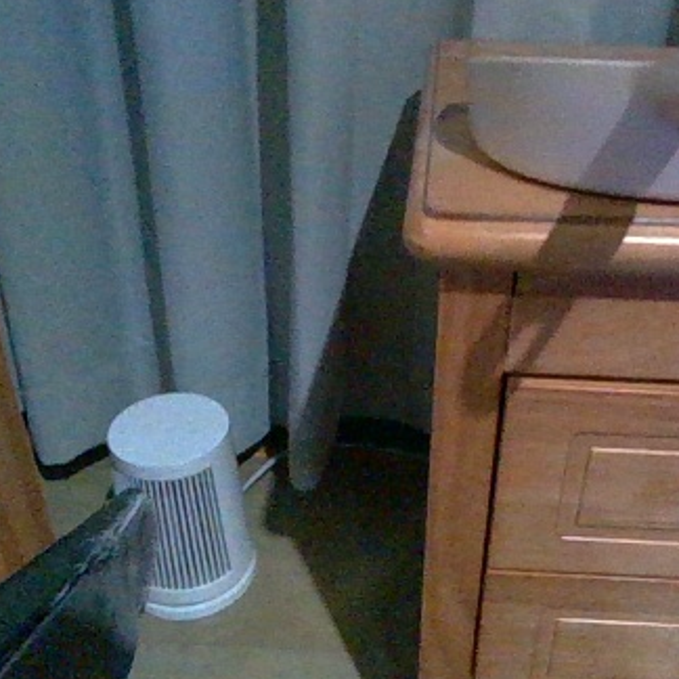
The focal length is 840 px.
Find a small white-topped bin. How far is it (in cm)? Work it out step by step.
Location: (168, 443)
Endpoints: (159, 397), (205, 614)
Span in the image = √((205 - 159)² + (614 - 397)²) = 222 px
Real span ≈ 21.6 cm
Distance from the camera = focal length × real span / span in the image = 840 × 21.6 / 222 = 81.7 cm
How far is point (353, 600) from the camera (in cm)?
83.0
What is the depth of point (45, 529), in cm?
52.0
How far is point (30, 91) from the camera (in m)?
0.733
